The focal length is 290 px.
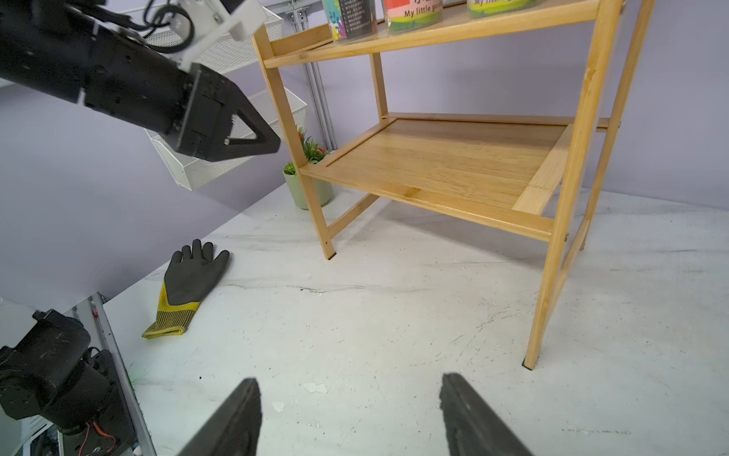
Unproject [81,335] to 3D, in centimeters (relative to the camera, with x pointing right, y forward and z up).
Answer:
(-36.0, 34.6, -12.7)

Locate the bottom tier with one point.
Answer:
(445, 159)

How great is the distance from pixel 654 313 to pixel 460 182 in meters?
0.273

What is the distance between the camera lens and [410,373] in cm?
35.2

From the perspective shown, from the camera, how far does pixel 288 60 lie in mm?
320

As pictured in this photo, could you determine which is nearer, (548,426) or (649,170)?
(548,426)

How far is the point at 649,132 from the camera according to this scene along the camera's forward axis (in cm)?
48.2

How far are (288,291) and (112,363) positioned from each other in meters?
0.297

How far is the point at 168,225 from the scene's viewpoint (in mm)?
677

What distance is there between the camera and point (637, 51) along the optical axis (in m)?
0.296

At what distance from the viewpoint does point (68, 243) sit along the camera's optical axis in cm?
54.7

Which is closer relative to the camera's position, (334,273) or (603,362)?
(603,362)

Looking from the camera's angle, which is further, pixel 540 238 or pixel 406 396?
pixel 406 396

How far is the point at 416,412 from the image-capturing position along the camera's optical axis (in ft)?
1.044

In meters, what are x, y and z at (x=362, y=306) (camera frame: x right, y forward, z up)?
(-0.004, 0.441, -0.111)

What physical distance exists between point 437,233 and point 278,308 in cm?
30.5

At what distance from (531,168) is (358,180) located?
7.58 inches

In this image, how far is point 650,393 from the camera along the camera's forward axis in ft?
0.973
